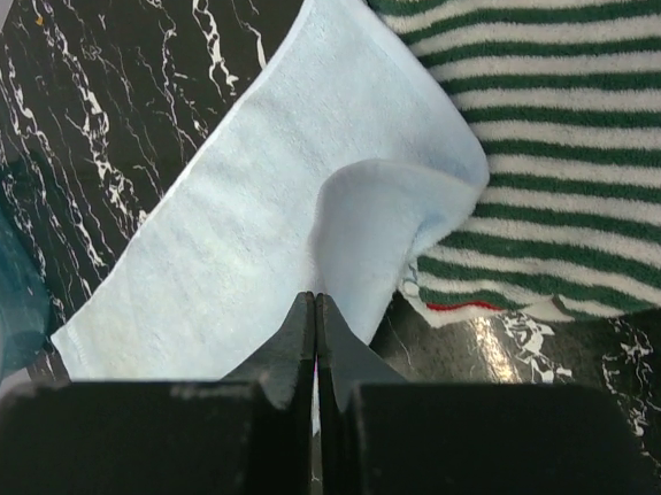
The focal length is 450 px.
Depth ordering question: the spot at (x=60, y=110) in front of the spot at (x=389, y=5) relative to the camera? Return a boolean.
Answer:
false
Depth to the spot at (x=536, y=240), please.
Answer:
21.6 centimetres
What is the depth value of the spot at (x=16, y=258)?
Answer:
66.1 centimetres
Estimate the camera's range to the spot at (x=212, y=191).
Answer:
38.6 centimetres
